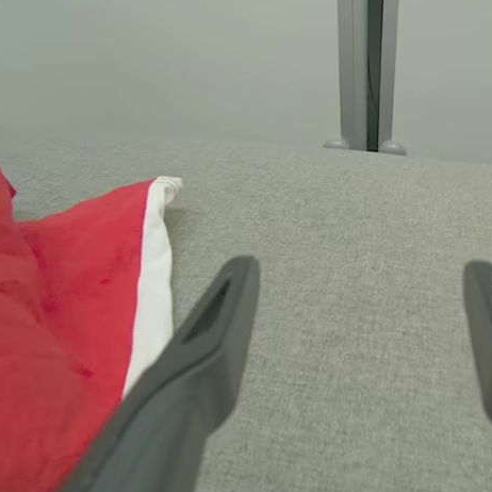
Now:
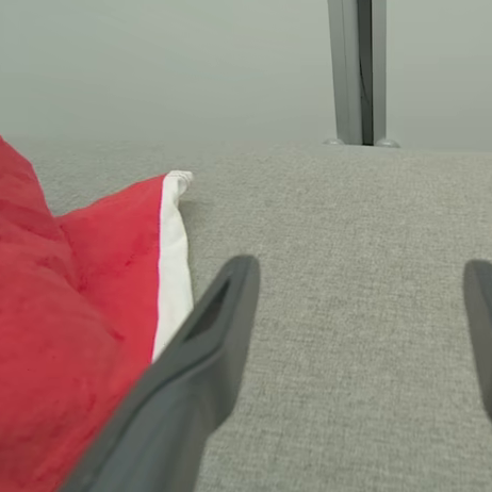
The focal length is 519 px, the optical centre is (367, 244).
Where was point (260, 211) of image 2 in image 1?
[254, 224]
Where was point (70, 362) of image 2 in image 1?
[19, 417]
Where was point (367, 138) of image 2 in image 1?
[372, 142]
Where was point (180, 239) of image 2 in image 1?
[163, 255]
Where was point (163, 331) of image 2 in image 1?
[136, 366]
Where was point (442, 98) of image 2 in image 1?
[452, 102]
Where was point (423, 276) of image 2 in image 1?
[431, 310]
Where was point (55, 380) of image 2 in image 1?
out of view
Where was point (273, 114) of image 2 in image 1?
[274, 110]
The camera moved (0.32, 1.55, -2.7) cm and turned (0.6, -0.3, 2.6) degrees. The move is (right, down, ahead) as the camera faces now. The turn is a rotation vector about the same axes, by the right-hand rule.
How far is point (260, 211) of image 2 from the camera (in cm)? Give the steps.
In image 1: (254, 224)
Lens distortion: small
With the camera's turn undone = (254, 224) rotated by (-0.6, 0.3, -2.6) degrees = (256, 235)
Parallax in y = 235 - 211 = 24 px
Pixels from centre = 235 - 244 = -9 px
Depth = (focal length × move down - pixels from centre × move ahead) / parallax = (519 × 1.55 - (-9) × (-2.7)) / 24 = (804.45 - 24.3) / 24 = 780.15 / 24 = 32.5 cm
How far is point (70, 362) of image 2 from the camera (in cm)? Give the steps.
In image 1: (19, 417)
Lens distortion: too large to triangulate
Estimated depth ≈ 17.0 cm
